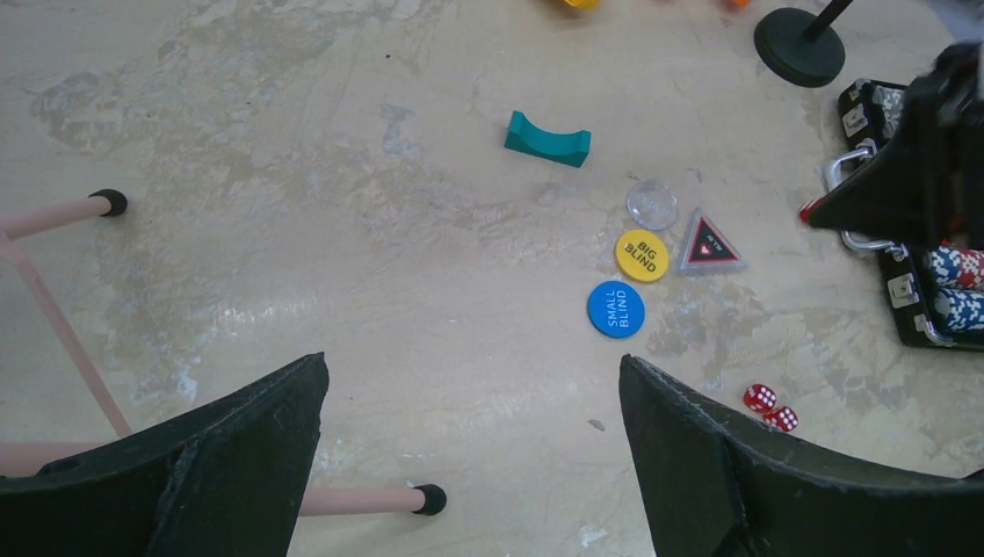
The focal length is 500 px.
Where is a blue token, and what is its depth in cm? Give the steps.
Position in the image: (616, 308)
Edge pixels: (603, 283), (628, 335)
Size in the image = √((628 − 603)² + (335 − 283)²) = 58 px
Physical size ≈ 4.9 cm
Distance = focal length × physical size / size in the image = 500 × 4.9 / 58 = 42.2 cm
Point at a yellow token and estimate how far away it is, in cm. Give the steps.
Position in the image: (641, 248)
Edge pixels: (622, 236), (661, 275)
Size in the image = √((661 − 622)² + (275 − 236)²) = 55 px
Physical size ≈ 4.9 cm
Distance = focal length × physical size / size in the image = 500 × 4.9 / 55 = 44.5 cm
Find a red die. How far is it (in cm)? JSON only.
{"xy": [760, 395], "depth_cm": 40.3}
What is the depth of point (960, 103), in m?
0.241
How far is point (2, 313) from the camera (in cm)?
34.3
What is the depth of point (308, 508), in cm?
24.3
